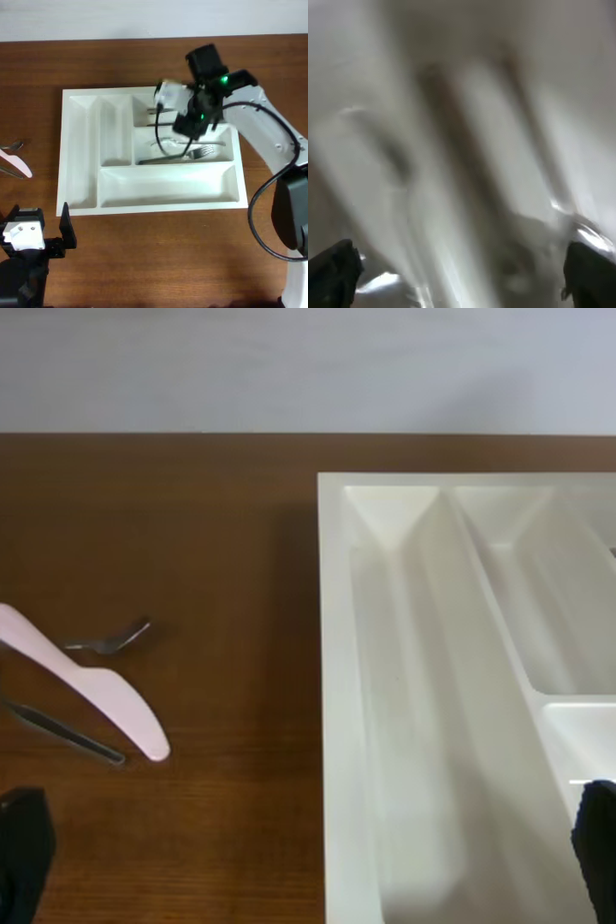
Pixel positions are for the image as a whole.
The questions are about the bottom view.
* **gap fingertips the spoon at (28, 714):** 25.9 cm
